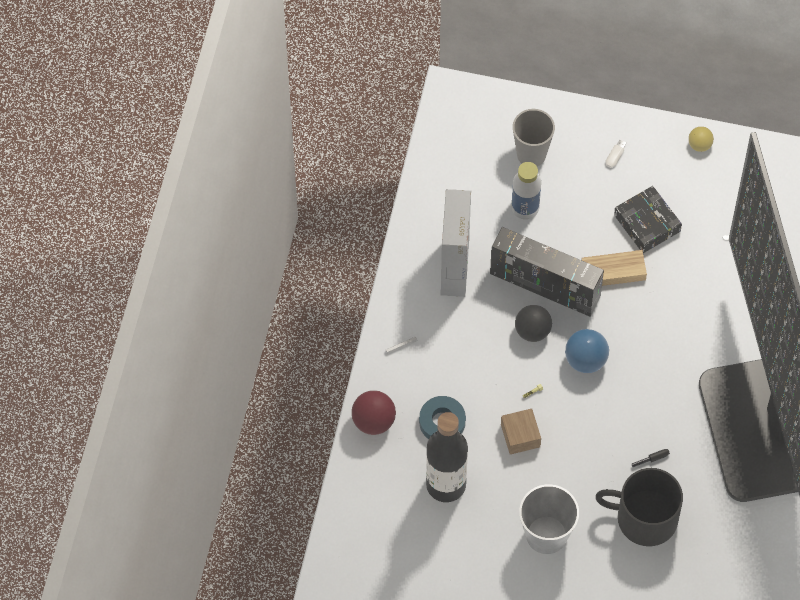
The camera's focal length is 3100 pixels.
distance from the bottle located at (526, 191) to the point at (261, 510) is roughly 2.9 ft
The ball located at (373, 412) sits 15.1 ft from the camera.
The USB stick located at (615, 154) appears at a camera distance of 15.9 ft.
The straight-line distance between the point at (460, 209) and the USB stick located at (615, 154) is 1.1 ft.
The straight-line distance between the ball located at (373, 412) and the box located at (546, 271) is 1.1 ft.
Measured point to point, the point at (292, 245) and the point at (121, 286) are 1.0 ft apart.
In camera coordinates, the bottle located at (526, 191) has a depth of 15.5 ft.
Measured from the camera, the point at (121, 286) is 18.0 ft away.
